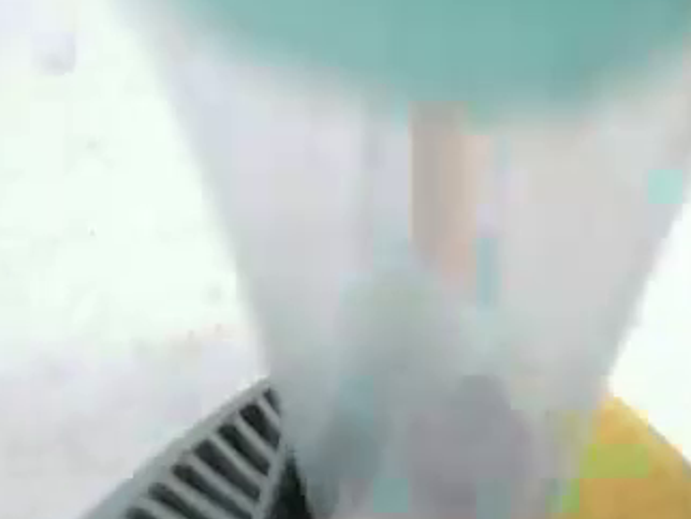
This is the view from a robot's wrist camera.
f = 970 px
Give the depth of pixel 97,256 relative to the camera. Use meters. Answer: 0.347 m
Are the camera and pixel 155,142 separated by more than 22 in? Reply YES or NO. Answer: NO
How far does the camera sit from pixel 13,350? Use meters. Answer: 0.323 m
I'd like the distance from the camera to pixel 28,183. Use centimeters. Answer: 38.1 cm
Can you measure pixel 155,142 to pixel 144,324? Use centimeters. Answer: 9.5 cm
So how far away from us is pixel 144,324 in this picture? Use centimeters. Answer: 32.1 cm
